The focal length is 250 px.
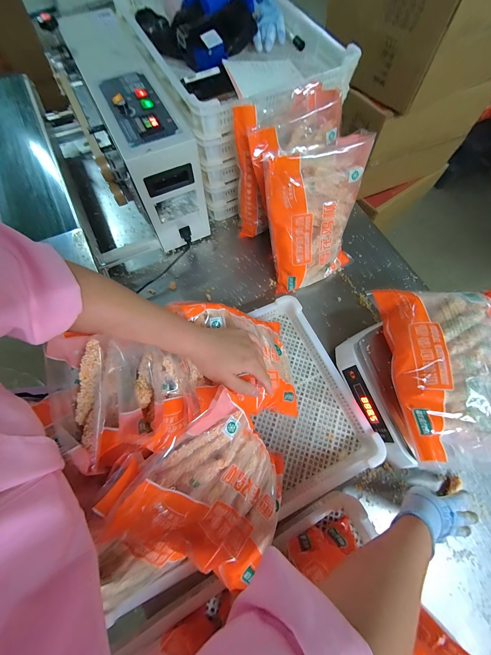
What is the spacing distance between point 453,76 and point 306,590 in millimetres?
1205

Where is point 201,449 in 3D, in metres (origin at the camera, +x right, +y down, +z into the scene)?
(-0.061, 0.171, 0.344)

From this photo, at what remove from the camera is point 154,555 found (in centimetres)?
34.7

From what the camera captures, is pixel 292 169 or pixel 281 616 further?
pixel 292 169

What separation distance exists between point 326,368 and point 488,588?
479mm

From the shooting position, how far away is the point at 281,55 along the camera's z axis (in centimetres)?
62.9

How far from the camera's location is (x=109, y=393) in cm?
34.9

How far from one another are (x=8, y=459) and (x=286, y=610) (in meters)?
0.262

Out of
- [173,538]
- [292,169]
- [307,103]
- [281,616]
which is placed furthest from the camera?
[307,103]

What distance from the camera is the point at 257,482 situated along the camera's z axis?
38.6cm

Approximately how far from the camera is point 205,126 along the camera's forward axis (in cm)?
49.8

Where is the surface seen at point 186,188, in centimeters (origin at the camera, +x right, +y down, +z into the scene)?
(-13.0, -30.7, 54.5)

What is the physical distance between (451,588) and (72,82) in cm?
130.5

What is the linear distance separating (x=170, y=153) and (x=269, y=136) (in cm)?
19.4

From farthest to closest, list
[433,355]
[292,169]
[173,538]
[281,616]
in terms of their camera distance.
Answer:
[292,169] > [433,355] > [173,538] > [281,616]

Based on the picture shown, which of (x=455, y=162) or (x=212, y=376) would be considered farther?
(x=455, y=162)

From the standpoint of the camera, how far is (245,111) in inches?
18.41

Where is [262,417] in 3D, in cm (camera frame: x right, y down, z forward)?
(3.7, 19.8, 54.0)

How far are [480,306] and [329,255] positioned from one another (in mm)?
299

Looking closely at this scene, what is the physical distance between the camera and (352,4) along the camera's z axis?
0.718 meters

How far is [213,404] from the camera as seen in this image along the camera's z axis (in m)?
0.315

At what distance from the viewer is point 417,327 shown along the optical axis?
43.2 cm

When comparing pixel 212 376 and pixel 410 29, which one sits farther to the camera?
pixel 410 29
